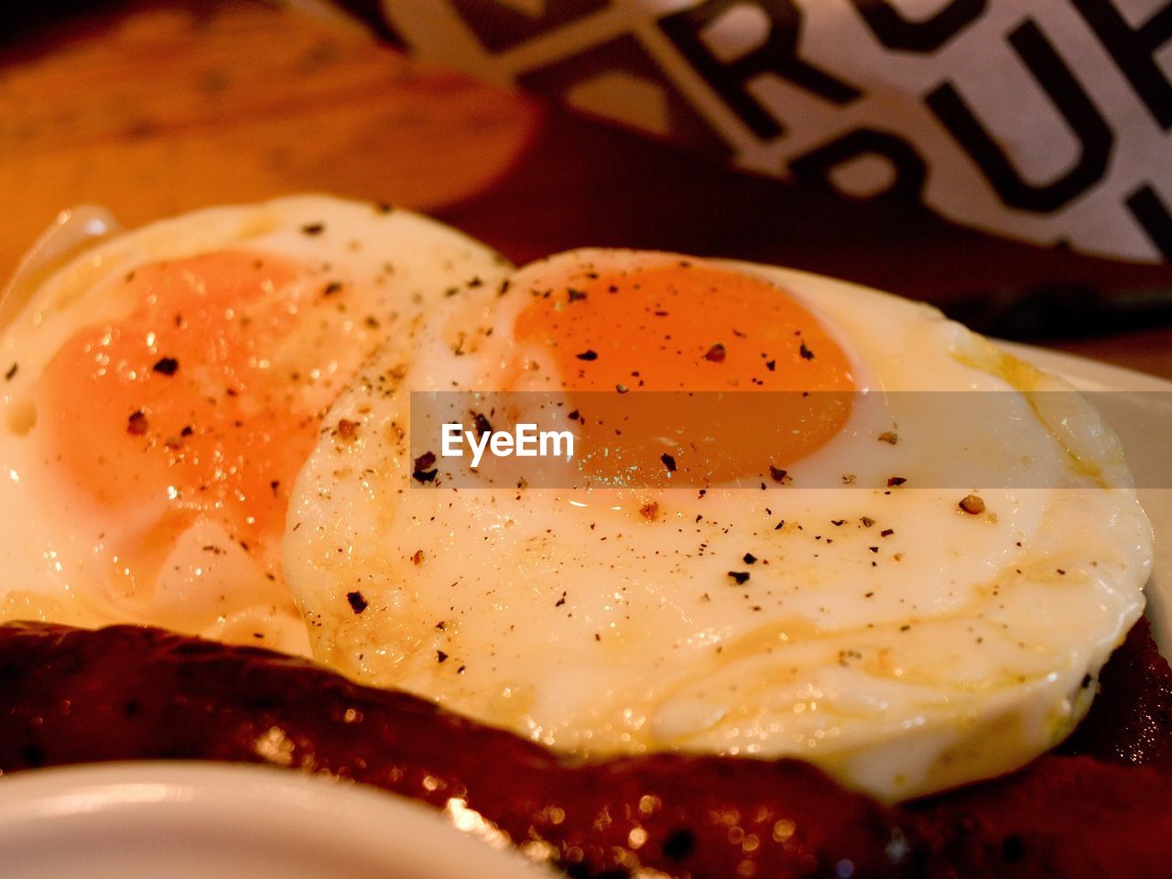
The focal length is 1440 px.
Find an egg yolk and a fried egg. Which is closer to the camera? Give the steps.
Egg yolk: pixel (192, 406), depth ≈ 17.6 cm
Fried egg: pixel (736, 556), depth ≈ 14.6 cm
Depths: 14.6 < 17.6
Closer: fried egg
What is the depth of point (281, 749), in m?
0.12
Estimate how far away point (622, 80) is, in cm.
21.9
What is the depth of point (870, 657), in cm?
13.4
